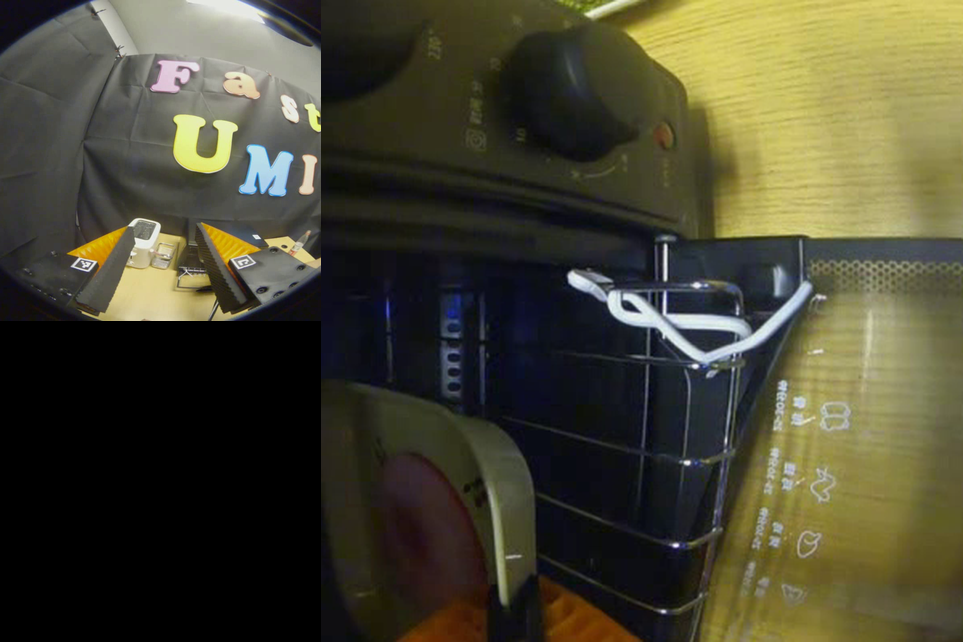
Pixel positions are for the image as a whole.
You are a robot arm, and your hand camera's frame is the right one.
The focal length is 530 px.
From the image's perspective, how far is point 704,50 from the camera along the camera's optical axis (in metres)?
0.179

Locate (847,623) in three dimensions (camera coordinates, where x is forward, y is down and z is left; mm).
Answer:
(140, 112, -81)

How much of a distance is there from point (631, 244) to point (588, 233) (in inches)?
0.74

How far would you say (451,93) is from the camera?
0.286 feet

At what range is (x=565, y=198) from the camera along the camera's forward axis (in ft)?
0.372

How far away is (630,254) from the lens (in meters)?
0.142

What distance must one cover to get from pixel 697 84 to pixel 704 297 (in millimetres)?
112

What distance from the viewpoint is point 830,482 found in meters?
0.152

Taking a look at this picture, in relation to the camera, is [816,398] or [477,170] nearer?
[477,170]

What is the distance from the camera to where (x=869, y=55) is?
0.469ft

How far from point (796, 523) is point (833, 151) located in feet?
0.456

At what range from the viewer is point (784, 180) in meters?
0.169

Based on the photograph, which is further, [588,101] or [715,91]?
[715,91]

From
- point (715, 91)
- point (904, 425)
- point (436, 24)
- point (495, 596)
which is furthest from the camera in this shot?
point (715, 91)

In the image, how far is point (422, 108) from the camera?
0.268 ft

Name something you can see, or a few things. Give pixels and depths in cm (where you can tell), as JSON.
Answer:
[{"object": "wire rack", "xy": [628, 445]}, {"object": "cream plate", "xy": [435, 511]}, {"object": "black electric oven", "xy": [371, 93], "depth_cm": 7.3}]

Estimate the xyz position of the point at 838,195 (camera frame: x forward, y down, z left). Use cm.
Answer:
(15.8, -4.8, -6.7)

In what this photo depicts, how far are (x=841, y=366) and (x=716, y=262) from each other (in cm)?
5.4
